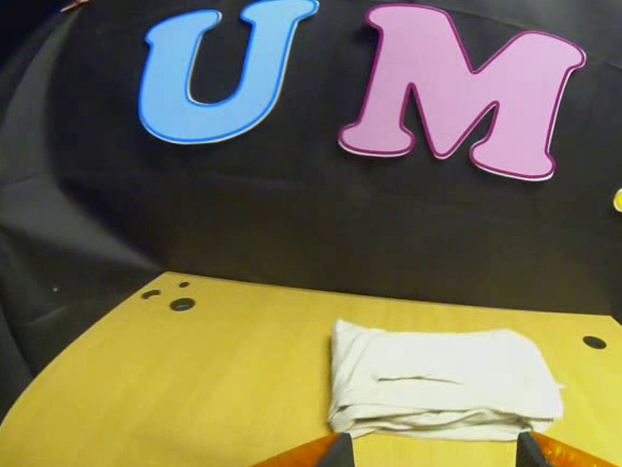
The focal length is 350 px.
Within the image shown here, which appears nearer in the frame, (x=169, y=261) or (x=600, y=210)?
(x=600, y=210)

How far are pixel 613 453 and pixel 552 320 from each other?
39.3cm

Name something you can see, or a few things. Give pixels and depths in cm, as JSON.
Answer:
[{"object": "bare pale wooden worktop", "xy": [203, 376], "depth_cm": 46.2}]

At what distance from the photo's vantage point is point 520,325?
0.57 m

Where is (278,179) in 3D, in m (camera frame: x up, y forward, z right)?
(0.105, 0.599, -0.061)

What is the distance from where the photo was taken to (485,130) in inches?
18.18

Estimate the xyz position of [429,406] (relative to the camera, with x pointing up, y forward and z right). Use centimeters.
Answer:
(-22.7, 33.2, 12.5)

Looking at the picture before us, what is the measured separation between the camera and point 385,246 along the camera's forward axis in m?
0.62

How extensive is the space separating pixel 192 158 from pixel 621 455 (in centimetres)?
88.9

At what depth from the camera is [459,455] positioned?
0.30m

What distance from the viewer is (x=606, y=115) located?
1.260 feet

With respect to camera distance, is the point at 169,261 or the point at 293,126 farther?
the point at 169,261

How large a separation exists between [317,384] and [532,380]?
1.007 ft

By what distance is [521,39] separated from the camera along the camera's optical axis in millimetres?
378

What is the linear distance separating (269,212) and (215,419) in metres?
0.40

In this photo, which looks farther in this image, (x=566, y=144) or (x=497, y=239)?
(x=497, y=239)

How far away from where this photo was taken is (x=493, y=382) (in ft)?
1.16

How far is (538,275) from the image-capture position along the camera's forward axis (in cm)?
56.1
